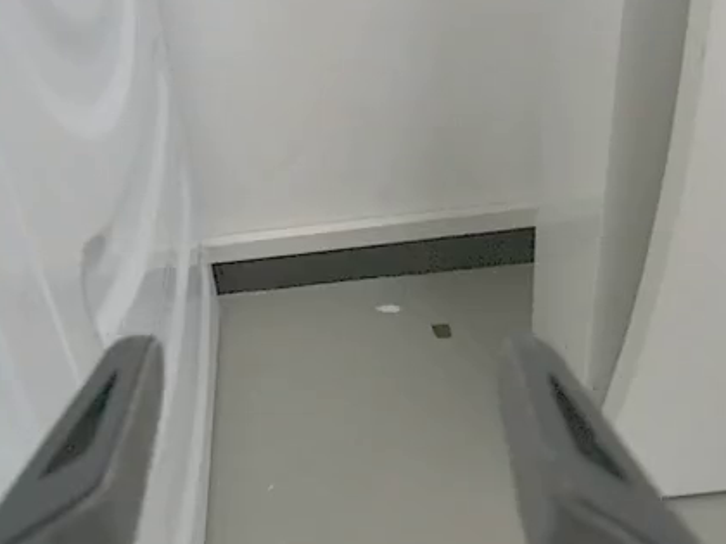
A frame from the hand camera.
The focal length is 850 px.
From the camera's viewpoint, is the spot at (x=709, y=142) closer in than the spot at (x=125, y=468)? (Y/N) N
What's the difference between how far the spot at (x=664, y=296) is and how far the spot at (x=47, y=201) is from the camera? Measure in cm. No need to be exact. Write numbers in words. sixteen centimetres
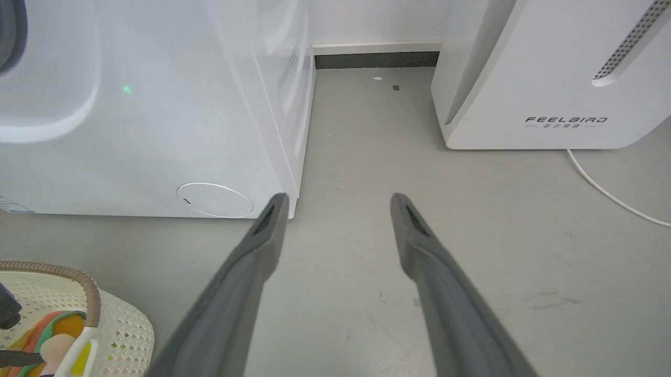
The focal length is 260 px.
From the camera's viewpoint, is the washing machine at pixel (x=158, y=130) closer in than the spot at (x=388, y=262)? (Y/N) Y
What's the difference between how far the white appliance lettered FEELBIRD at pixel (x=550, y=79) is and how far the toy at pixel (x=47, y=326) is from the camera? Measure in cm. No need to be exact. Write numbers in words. six centimetres
